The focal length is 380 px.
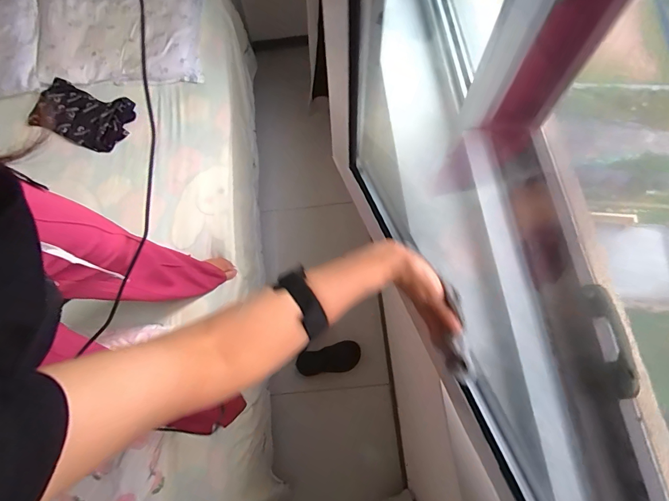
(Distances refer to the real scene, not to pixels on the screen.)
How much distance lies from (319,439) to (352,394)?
7.94 inches

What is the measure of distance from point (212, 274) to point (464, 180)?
0.869 metres

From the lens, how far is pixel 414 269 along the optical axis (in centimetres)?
40.7

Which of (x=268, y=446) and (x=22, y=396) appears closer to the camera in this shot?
(x=22, y=396)

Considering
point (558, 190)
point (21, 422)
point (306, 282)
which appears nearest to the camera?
point (21, 422)

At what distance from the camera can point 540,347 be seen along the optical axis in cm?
63.3

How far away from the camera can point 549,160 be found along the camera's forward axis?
0.661 m

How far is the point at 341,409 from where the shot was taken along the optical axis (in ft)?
4.748

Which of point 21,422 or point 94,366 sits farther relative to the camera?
point 94,366

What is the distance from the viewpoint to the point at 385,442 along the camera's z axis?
135.4 cm

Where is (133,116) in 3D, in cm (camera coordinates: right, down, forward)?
(-71.7, -48.0, 135.7)

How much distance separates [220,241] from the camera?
124.9cm

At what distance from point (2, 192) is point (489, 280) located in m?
1.229

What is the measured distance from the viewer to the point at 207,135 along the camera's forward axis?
1369 mm

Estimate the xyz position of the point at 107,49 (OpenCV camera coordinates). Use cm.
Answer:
(-87.7, -77.6, 146.8)

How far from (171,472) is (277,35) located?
6.584 ft

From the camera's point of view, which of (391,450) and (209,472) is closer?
(209,472)

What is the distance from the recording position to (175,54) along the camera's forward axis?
137.6 cm

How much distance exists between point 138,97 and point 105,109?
12.1 centimetres

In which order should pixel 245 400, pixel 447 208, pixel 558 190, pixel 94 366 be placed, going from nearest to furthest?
pixel 94 366 < pixel 558 190 < pixel 245 400 < pixel 447 208

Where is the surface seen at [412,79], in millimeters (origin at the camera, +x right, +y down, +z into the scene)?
(265, -579, 1286)

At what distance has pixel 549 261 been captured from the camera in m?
0.646

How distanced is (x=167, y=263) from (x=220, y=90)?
29.59 inches
